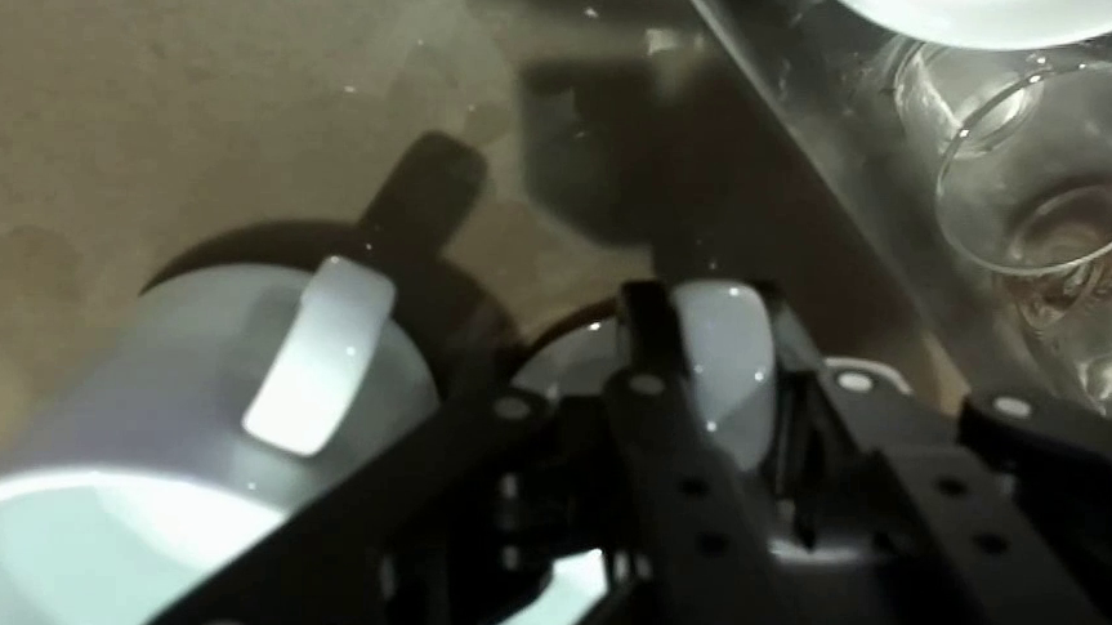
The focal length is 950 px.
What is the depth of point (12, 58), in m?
0.184
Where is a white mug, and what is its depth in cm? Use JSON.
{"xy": [199, 437], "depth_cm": 15.6}
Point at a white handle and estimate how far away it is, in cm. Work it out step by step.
Location: (318, 366)
Edge pixels: (280, 447), (365, 267)
Apparent size = √((365 − 280)² + (447 − 267)²) = 199 px
Physical size ≈ 3.5 cm
Depth = focal length × physical size ÷ apparent size = 950 × 3.5 ÷ 199 = 16.7 cm
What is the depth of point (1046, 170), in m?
0.351
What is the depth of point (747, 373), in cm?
14.0
